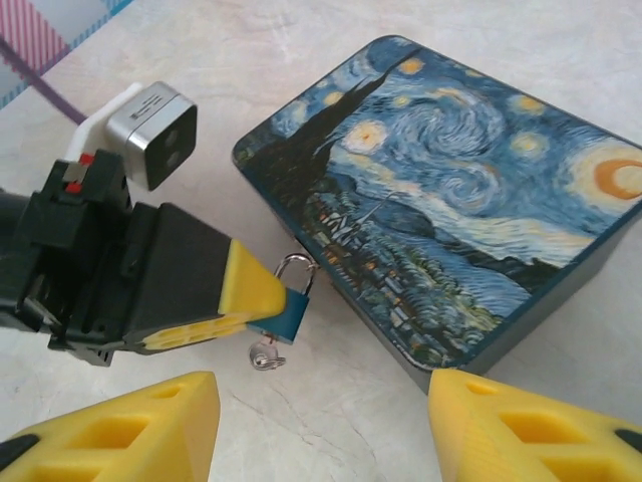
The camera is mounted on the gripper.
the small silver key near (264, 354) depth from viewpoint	23.9 centimetres
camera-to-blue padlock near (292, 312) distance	19.4 centimetres
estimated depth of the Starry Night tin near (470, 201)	16.8 centimetres
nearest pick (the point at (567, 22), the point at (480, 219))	the point at (480, 219)
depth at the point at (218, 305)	16.1 centimetres
